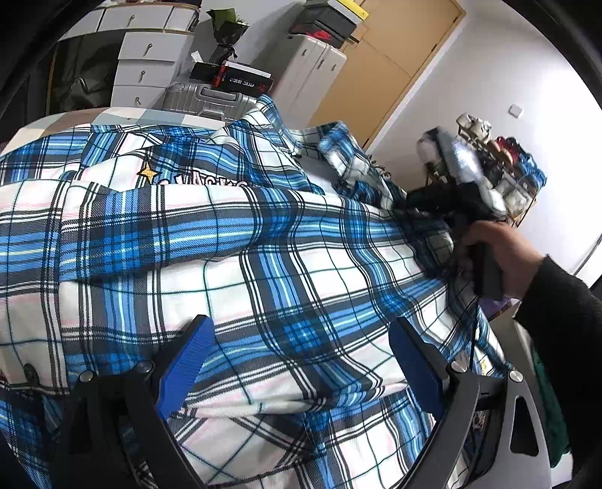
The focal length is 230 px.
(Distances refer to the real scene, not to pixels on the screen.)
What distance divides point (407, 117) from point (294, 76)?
1297mm

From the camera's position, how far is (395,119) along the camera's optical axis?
180.9 cm

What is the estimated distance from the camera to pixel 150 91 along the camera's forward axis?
0.794m

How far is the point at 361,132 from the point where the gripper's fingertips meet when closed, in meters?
2.287

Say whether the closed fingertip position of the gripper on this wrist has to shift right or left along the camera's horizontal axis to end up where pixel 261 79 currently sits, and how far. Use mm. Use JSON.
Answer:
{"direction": "left", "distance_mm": 172}

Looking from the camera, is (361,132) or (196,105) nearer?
(196,105)

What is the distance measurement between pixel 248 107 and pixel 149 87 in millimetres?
600

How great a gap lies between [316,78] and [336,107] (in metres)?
0.761

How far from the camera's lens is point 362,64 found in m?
1.349

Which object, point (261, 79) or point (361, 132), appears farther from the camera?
point (361, 132)

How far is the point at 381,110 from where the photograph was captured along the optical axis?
1.773m

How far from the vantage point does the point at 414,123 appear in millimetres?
1635

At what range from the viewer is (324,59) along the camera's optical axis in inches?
35.89

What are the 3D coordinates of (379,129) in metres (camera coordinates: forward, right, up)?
(1.931, 0.789, 1.260)

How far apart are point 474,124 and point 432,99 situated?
743 mm

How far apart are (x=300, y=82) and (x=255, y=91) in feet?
1.060

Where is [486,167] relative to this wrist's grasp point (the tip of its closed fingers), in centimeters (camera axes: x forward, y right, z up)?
(79.7, 107.2, 55.0)

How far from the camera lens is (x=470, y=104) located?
1125mm

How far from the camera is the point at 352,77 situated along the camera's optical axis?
56.91 inches

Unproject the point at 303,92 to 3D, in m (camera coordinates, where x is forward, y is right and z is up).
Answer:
(1.072, 0.025, 0.935)

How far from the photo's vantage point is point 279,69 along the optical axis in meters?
1.005

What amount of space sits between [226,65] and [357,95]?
131.9 centimetres

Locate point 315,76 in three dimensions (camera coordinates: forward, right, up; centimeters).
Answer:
(99.1, 8.6, 100.4)
